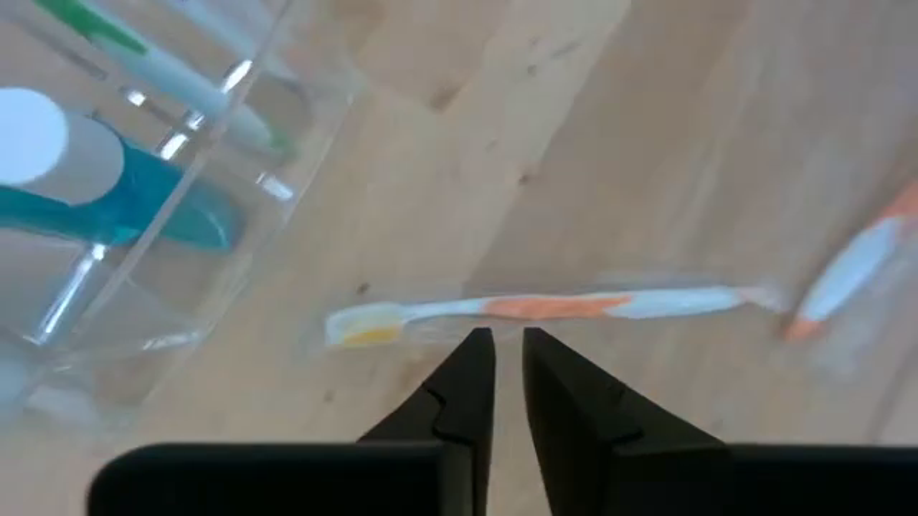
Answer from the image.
If this photo were mirrored left-to-right, would the toothbrush at column 868, row 251 then appear to the left of the white cap at column 62, row 151?
A) yes B) no
A

To have a horizontal scan of the image reach the toothbrush at column 868, row 251 only after the white cap at column 62, row 151, should it begin at the left or right edge?
A) right B) left
B

